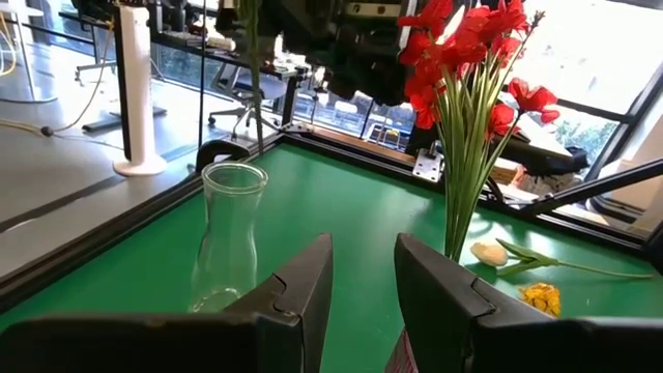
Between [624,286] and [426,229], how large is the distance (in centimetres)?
30.5

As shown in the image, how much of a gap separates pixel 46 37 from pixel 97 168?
7.722 ft

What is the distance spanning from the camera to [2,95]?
8.649 ft

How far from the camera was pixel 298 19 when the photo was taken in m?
0.247

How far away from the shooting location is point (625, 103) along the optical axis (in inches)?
111.49

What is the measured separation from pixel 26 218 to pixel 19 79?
225.5 centimetres

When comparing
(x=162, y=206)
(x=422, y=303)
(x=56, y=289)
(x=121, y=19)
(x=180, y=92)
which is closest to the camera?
(x=422, y=303)

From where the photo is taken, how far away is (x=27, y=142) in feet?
7.069

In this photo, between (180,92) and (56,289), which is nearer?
(56,289)

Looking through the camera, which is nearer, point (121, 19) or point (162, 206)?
point (162, 206)

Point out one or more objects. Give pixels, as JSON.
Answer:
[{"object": "clear glass vase", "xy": [230, 233]}]

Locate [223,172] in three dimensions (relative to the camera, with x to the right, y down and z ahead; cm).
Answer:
(-8.3, -1.3, 25.0)

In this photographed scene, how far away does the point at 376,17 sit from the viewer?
0.850 feet

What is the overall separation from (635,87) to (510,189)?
10.177 feet

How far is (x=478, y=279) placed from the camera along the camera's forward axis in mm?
73

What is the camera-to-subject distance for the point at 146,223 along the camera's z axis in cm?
38.9

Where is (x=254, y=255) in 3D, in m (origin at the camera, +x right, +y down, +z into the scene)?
(-0.069, 0.056, 0.287)

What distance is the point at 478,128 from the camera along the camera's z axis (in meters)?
0.207
